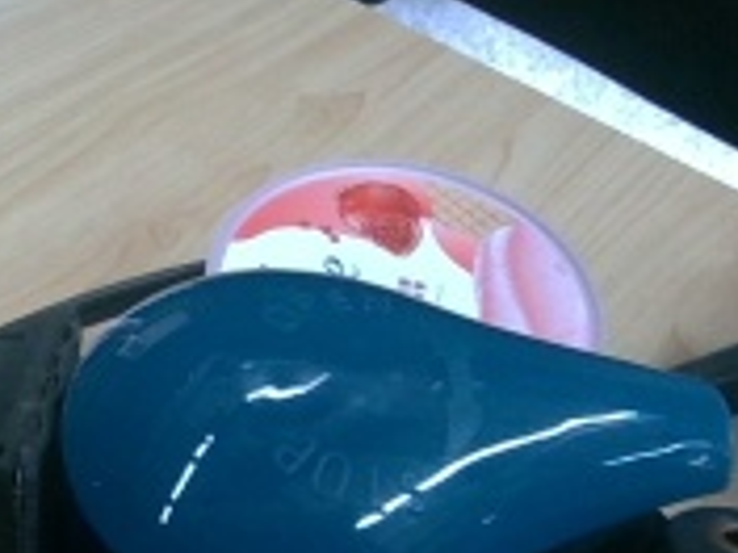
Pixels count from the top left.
Query: How far into the scene is the surface at 631,282, counting from the camera? Use cm.
Result: 35.7 cm
Query: Please compare the surface at 454,358 and the printed foil lid at 417,240 and say which is nearer to the camera.
Result: The surface at 454,358
Query: How far away does the surface at 312,458 sit from the point where this was shot? Use cm.
Result: 7.4 cm
